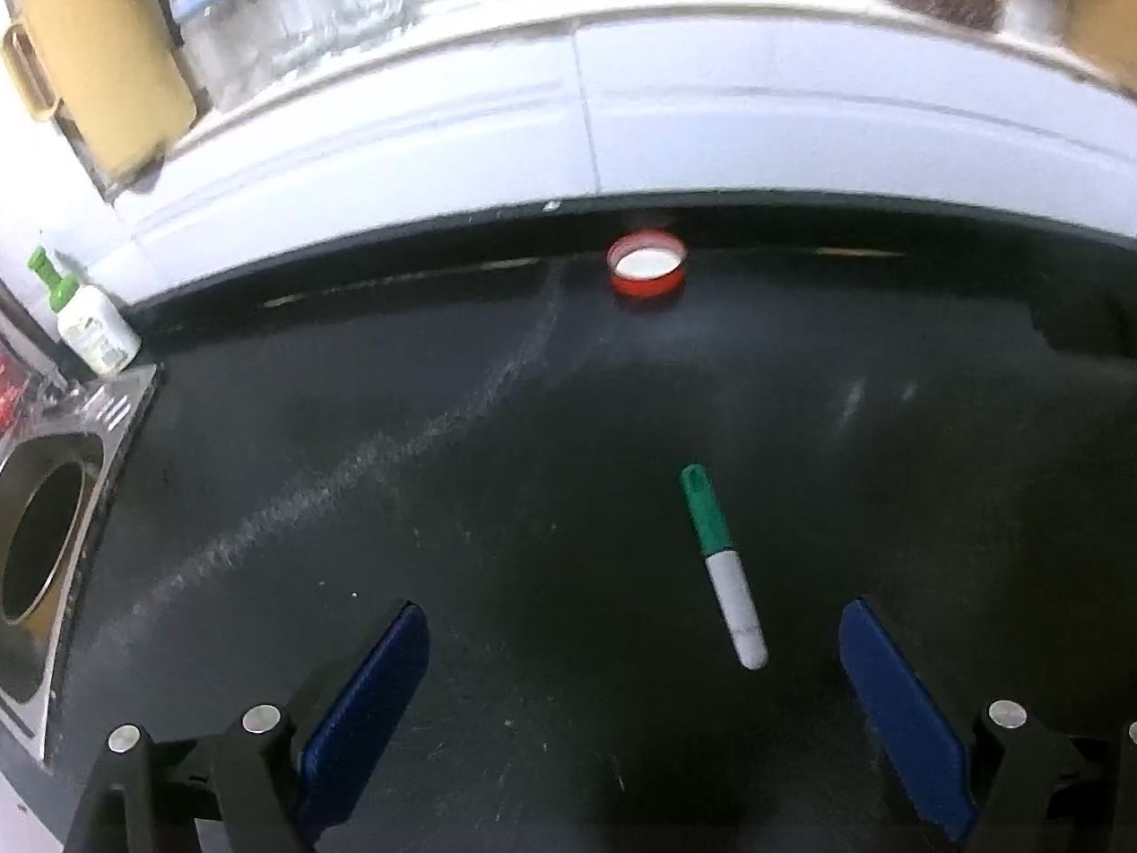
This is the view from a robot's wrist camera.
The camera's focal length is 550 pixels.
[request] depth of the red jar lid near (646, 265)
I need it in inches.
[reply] 13.6 in
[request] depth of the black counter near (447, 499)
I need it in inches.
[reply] 11.2 in
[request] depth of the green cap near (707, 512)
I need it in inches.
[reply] 10.3 in
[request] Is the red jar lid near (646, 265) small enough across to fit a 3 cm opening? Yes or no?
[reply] No
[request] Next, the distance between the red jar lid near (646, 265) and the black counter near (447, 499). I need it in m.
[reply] 0.193 m
